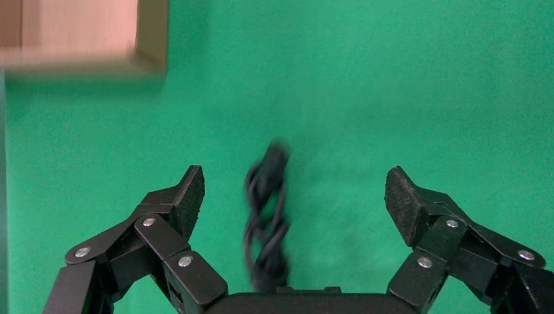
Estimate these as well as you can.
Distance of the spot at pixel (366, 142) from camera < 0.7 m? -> Yes.
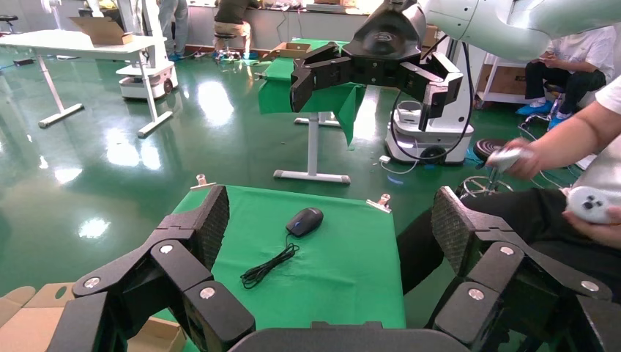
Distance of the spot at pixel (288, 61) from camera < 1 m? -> No.
